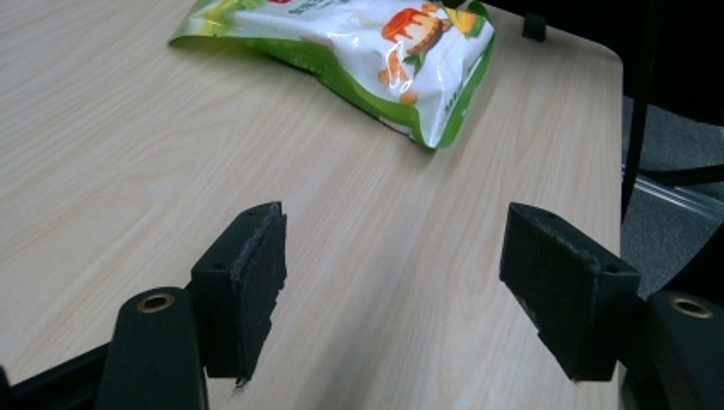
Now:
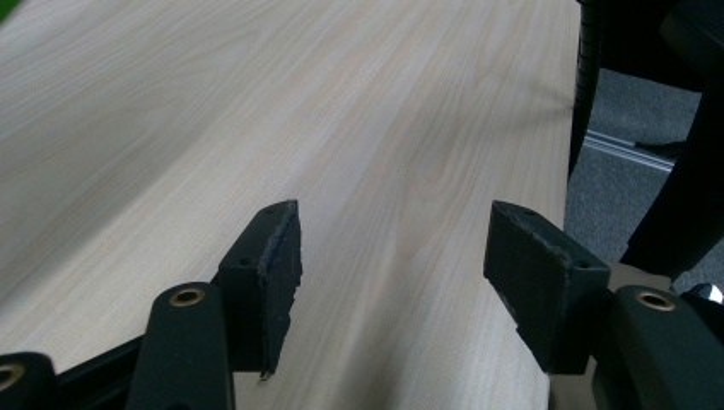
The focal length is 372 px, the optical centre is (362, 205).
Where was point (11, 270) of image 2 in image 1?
out of view
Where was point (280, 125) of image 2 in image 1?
[304, 206]
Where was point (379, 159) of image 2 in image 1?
[415, 258]
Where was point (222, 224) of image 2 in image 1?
hidden
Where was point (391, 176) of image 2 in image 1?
[429, 282]
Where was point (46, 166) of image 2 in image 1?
[32, 253]
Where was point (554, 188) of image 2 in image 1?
hidden
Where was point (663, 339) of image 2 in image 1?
on the gripper
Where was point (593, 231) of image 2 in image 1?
hidden
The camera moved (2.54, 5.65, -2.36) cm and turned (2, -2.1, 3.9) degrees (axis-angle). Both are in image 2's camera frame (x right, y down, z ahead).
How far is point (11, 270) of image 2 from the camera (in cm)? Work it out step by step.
Match in image 1: out of view, so can't triangulate
Estimated depth ~ 15.5 cm
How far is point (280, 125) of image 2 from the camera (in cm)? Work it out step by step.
Match in image 1: (304, 206)
Lens distortion: small
Without the rotation = (304, 206) rotated by (-2, 2.1, -3.9) degrees = (318, 222)
Shift in y = 222 - 125 = 97 px
Pixels from centre = 222 - 205 = 17 px
Depth = (focal length * move down - pixels from centre * move ahead) / shift = (372 * 5.65 - 17 * (-2.36)) / 97 = (2101.8 - (-40.12)) / 97 = 2141.92 / 97 = 22.1 cm
